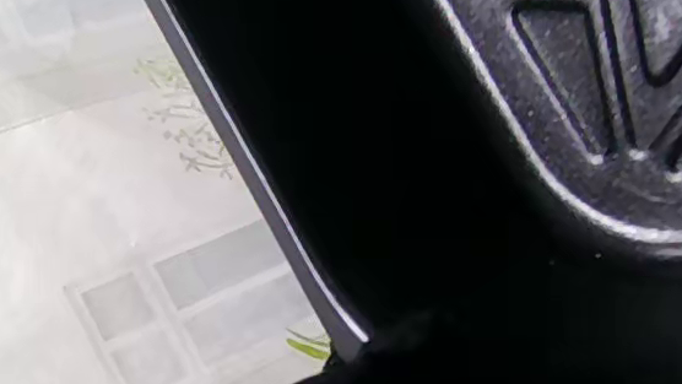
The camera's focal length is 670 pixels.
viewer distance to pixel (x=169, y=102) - 52.5 cm
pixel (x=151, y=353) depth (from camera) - 45.4 cm
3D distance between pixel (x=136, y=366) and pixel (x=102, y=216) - 10.5 cm
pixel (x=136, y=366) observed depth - 44.9 cm
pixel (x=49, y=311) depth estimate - 44.9 cm
